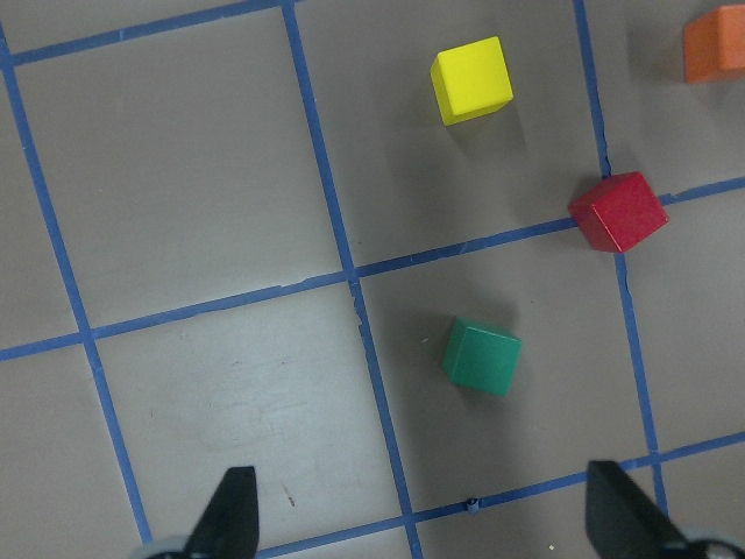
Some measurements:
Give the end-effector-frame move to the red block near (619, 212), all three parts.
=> Go 18.2 cm to the right, 8.1 cm up and 28.7 cm forward.
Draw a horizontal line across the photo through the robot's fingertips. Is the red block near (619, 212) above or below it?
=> The red block near (619, 212) appears above the robot's fingertips in the photo.
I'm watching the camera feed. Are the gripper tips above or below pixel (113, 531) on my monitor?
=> The gripper tips appear above pixel (113, 531) in the picture.
